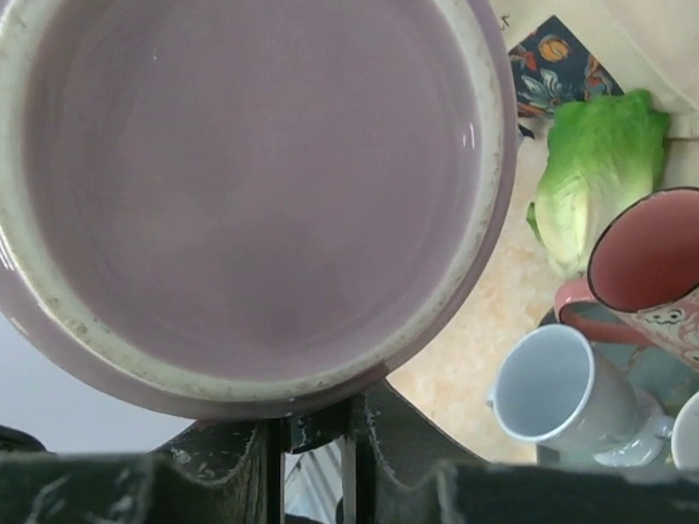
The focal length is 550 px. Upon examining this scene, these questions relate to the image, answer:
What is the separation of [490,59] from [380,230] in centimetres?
3.1

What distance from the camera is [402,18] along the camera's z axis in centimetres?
8.2

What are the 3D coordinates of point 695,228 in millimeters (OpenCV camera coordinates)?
(214, -21, 340)

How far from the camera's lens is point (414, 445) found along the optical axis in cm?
7.8

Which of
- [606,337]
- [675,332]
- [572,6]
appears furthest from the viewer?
[572,6]

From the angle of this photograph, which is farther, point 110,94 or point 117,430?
point 117,430

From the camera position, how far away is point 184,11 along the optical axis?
7.7cm

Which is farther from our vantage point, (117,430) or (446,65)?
(117,430)

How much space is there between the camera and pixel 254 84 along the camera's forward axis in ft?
0.269

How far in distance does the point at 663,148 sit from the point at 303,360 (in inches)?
21.59

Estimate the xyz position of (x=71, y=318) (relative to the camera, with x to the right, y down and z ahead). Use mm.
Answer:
(-39, 8, 74)

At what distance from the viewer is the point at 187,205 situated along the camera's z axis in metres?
0.083

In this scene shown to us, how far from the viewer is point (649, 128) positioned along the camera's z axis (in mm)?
488

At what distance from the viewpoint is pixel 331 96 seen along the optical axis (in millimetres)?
85

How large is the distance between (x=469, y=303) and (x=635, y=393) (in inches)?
10.47

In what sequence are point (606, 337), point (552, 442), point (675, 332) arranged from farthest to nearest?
point (606, 337) → point (552, 442) → point (675, 332)

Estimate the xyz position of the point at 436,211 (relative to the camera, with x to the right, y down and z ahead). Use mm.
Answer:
(14, -8, 91)

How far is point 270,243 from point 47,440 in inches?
28.89

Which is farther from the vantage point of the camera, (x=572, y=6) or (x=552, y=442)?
(x=572, y=6)

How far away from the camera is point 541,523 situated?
0.031 meters

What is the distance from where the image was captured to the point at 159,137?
0.080 m

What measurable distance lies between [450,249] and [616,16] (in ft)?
1.563

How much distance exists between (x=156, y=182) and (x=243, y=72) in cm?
2.1
